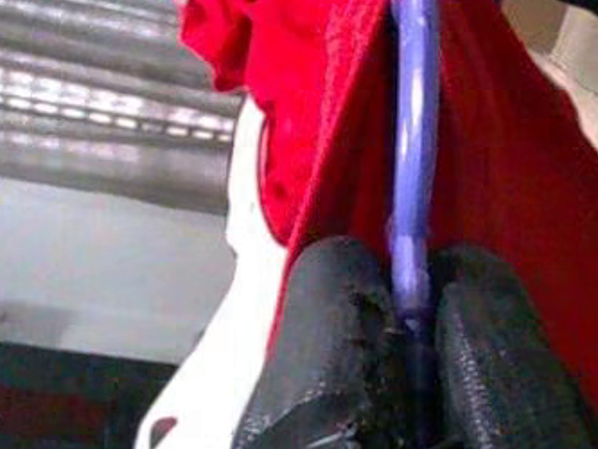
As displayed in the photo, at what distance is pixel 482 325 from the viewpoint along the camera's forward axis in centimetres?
7.1

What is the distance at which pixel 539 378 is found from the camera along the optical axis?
0.065 metres

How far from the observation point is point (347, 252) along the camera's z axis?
8.2 centimetres

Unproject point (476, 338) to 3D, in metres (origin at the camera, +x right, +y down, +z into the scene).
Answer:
(0.017, 0.011, 0.069)

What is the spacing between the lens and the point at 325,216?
0.108 meters

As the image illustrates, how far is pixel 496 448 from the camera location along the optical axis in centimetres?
6.0

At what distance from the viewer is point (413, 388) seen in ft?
0.231

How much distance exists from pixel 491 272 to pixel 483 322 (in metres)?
0.010

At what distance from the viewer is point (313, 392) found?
62 mm

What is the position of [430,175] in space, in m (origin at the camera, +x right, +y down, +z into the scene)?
(0.016, -0.006, 0.090)

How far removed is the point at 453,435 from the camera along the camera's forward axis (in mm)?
64

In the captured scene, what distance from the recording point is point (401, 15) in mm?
94

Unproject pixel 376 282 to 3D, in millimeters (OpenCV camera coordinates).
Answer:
(8, 6, 77)
